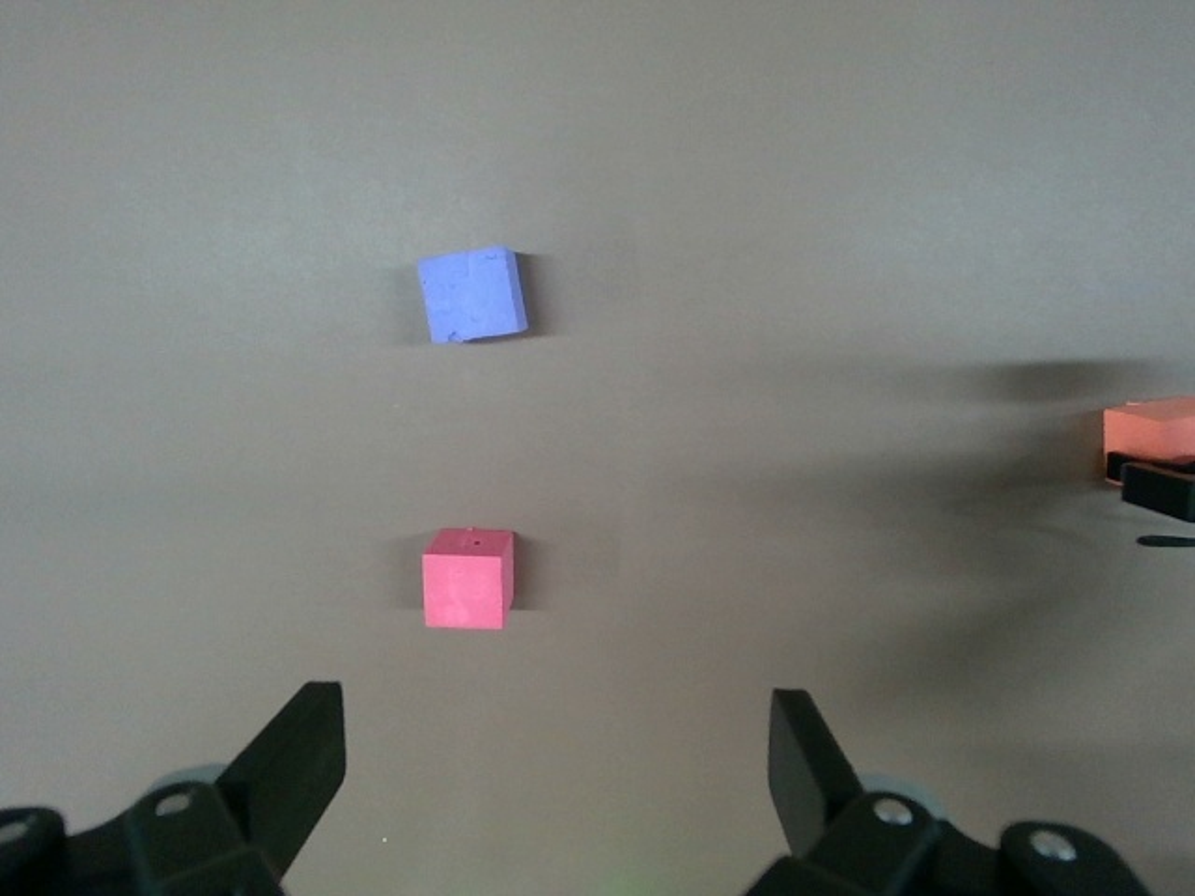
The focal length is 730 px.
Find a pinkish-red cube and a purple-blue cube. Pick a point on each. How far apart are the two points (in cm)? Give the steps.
Pinkish-red cube: pixel (469, 581), depth ≈ 54.3 cm
Purple-blue cube: pixel (475, 295), depth ≈ 49.7 cm
Difference in the image plane ≈ 20.5 cm
Depth difference = 54.3 − 49.7 = 4.6 cm
Total distance = √(difference in the image plane² + depth difference²) = √(20.5² + 4.6²) = 21.0 cm
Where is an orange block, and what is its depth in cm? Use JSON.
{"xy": [1149, 430], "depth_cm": 52.0}
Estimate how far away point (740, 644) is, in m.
0.612
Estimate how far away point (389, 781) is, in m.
0.648
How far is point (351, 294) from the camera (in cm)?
55.5
